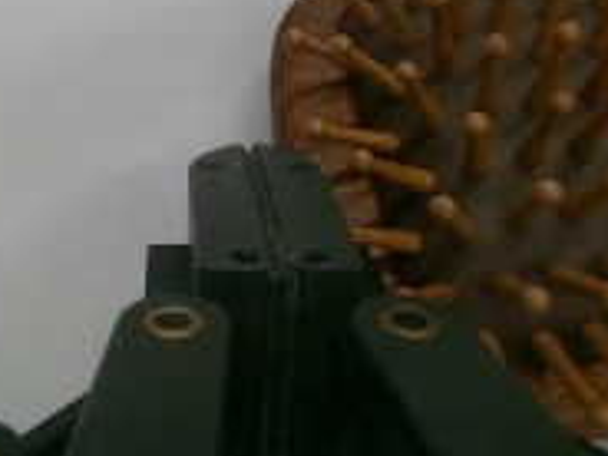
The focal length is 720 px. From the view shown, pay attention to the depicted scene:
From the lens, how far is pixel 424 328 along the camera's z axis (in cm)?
7.3

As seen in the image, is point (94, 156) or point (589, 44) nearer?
point (589, 44)

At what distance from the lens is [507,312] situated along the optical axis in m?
0.096

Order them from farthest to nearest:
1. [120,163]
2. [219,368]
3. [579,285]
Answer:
[120,163] > [579,285] > [219,368]

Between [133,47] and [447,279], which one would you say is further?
[133,47]

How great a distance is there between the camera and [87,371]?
0.111 m

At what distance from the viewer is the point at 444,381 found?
0.065 meters

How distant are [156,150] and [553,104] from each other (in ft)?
0.216

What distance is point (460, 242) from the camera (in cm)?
9.8

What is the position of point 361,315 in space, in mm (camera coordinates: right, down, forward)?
(5, 8, 74)

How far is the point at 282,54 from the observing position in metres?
0.110

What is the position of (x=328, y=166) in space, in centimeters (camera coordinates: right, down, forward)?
(0.3, -0.9, 10.3)

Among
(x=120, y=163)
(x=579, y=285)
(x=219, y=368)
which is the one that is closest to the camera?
(x=219, y=368)

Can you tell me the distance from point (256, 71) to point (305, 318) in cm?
7.3

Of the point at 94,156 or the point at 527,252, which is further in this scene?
the point at 94,156

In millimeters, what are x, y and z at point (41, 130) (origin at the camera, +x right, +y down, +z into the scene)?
(-49, -18, 128)

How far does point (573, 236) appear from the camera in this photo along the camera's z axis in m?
0.099

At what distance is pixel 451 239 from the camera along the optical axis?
9.8 centimetres

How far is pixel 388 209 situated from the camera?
0.331 ft
